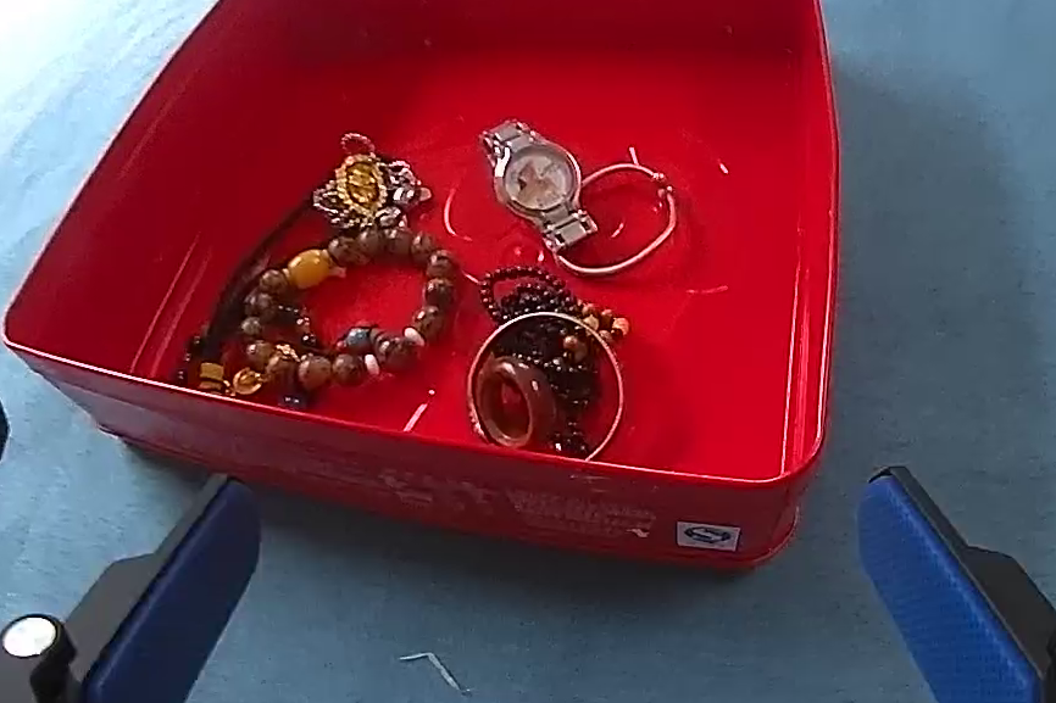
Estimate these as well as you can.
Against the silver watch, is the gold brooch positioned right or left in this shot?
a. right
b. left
b.
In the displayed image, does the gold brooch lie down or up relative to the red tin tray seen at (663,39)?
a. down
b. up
a.
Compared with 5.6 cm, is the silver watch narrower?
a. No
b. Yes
b.
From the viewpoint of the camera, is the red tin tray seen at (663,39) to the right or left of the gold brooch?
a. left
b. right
b.
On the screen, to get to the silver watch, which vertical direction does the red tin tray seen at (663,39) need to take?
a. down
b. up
a.
